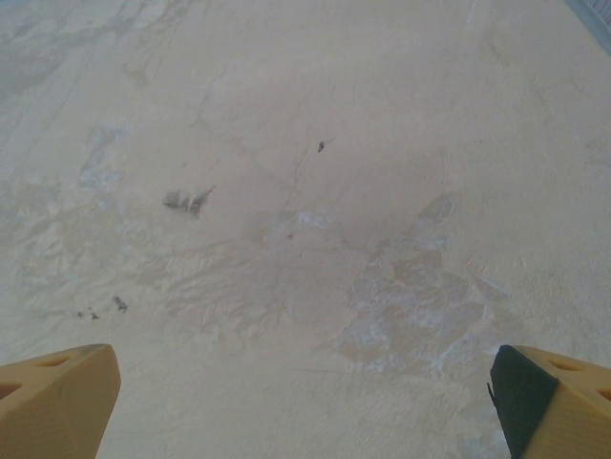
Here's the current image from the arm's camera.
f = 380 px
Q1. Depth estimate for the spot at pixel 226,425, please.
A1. Around 193 millimeters.

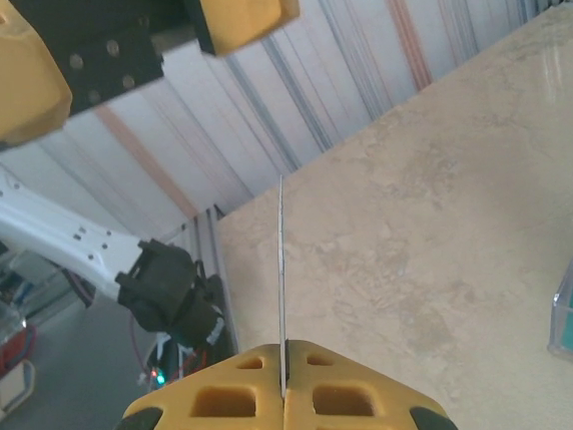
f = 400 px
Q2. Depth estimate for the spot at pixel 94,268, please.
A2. Around 418 millimeters.

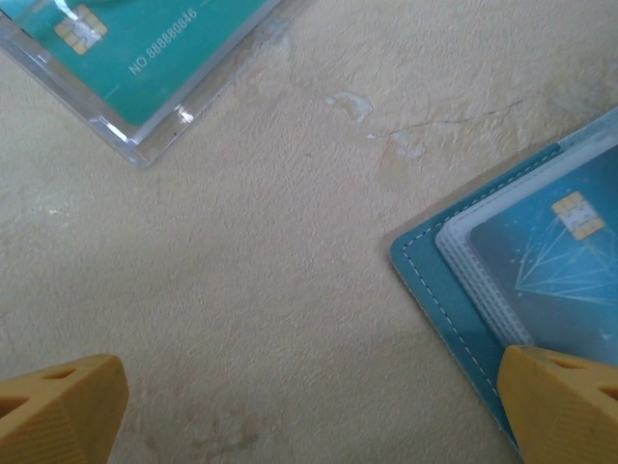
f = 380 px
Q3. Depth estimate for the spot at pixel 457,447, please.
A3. Around 95 millimeters.

